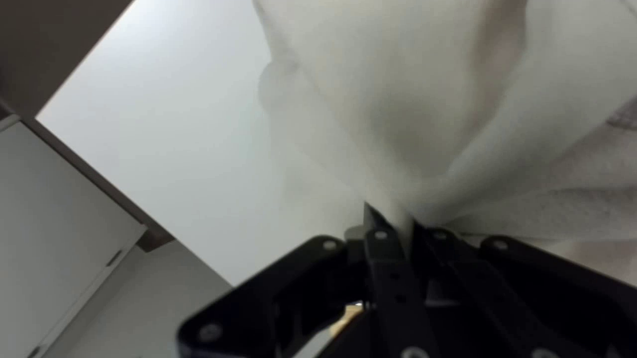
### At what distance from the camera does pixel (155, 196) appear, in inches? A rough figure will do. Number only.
29

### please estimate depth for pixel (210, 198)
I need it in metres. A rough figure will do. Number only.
0.70

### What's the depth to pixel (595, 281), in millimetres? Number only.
102

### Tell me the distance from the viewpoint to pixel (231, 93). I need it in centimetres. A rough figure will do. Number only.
54

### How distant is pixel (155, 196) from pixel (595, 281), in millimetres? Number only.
766

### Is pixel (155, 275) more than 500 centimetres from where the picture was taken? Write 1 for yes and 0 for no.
0

